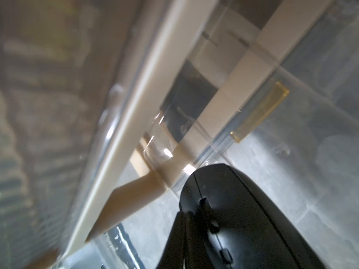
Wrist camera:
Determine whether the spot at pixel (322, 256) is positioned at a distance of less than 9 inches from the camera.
Yes.
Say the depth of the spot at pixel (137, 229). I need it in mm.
328 millimeters.
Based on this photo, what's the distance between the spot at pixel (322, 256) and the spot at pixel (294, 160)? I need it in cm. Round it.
9 centimeters.
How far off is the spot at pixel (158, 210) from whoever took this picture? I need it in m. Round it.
0.28 meters.
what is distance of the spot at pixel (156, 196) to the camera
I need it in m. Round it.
0.13 meters.
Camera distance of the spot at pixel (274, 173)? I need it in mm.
159 millimeters.
